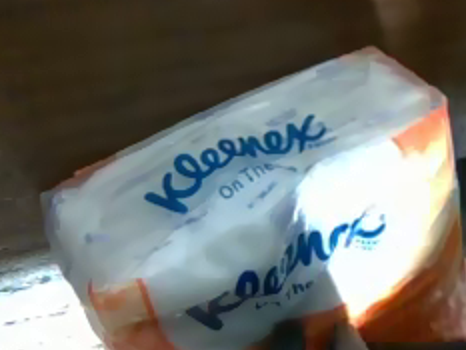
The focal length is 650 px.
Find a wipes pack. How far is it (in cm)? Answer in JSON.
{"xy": [269, 217], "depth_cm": 7.9}
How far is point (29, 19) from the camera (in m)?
0.08
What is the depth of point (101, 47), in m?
0.08
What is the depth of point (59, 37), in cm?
8.0
